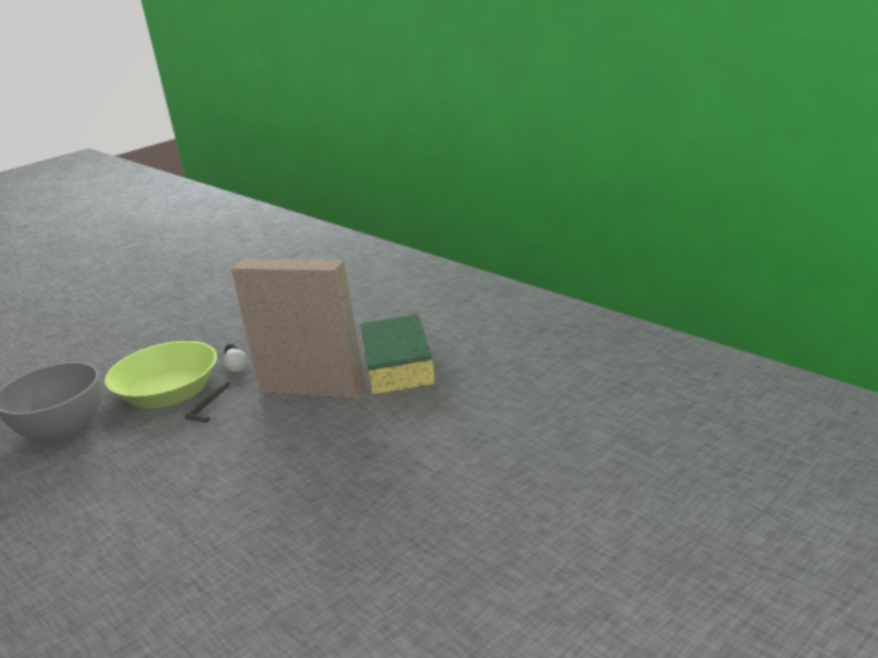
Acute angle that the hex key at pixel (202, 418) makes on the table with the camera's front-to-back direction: 26°
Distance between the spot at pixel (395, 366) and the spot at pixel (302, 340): 0.091 m
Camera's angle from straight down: 63°
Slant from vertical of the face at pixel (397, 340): 90°
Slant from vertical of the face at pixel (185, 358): 35°
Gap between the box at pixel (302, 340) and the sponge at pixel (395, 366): 0.005 m
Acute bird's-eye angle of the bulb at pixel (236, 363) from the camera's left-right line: 67°
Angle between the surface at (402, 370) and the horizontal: 89°
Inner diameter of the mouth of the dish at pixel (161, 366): 0.106 m
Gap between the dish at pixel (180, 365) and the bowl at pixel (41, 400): 0.008 m
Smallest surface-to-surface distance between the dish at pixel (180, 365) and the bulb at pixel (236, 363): 0.008 m
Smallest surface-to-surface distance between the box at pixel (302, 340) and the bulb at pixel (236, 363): 0.036 m
